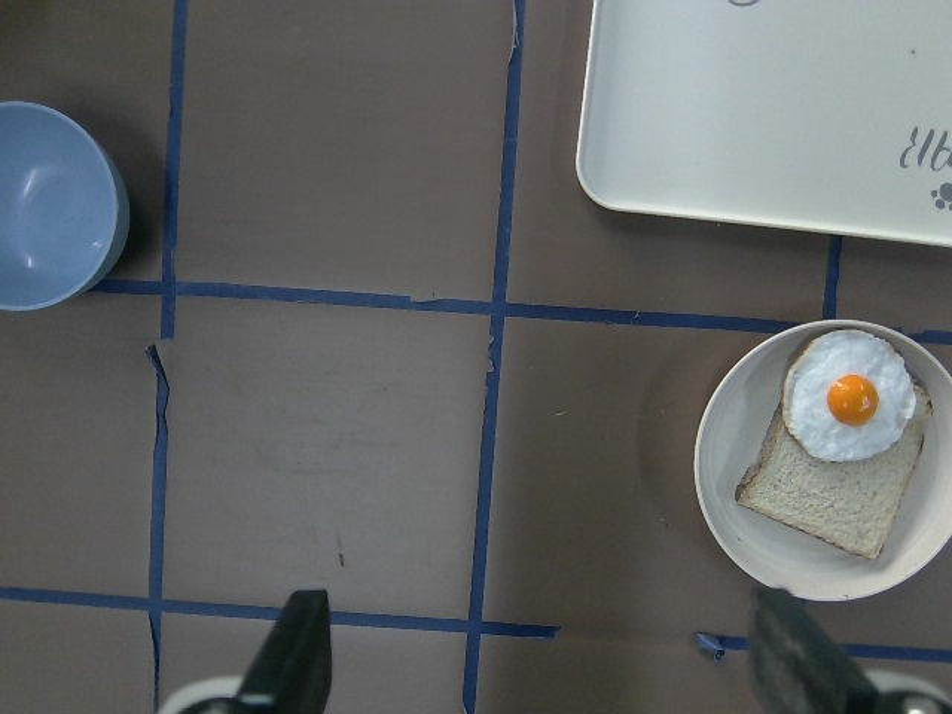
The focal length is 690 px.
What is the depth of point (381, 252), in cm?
50.1
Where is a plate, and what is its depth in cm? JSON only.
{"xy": [775, 554], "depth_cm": 50.2}
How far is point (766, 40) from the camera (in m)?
0.488
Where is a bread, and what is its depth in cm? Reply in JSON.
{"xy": [844, 505], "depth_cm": 49.0}
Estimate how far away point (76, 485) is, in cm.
51.4
